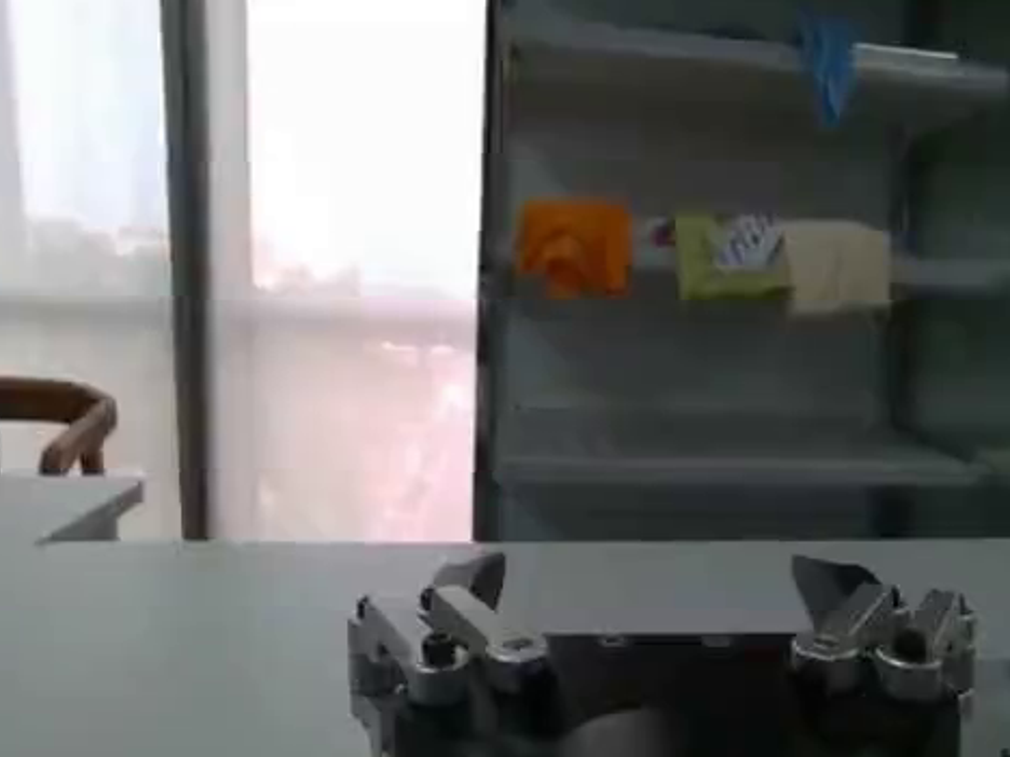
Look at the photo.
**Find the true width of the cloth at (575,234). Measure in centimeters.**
about 18.0 centimetres

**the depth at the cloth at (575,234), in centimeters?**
about 113.0 centimetres

